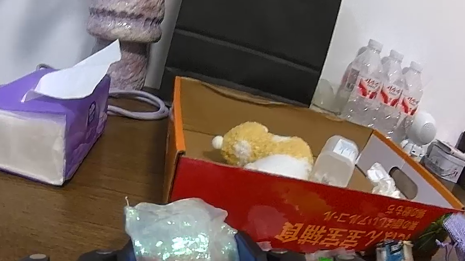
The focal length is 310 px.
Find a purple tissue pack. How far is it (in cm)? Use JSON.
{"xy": [41, 138], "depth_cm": 21.8}
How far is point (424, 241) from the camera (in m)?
0.245
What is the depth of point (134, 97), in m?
0.479
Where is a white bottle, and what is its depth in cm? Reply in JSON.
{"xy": [350, 77], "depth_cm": 54.7}
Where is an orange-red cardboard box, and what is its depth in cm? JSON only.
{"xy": [300, 215], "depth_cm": 21.2}
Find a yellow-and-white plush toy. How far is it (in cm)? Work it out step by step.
Pixel: (248, 145)
Edge pixels: (214, 137), (313, 158)
Size in the image = √((313 − 214)² + (158 − 137)²) = 101 px
Actual size ≈ 10.9 cm
Depth = focal length × actual size ÷ size in the image = 310 × 10.9 ÷ 101 = 33.5 cm
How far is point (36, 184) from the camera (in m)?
0.236
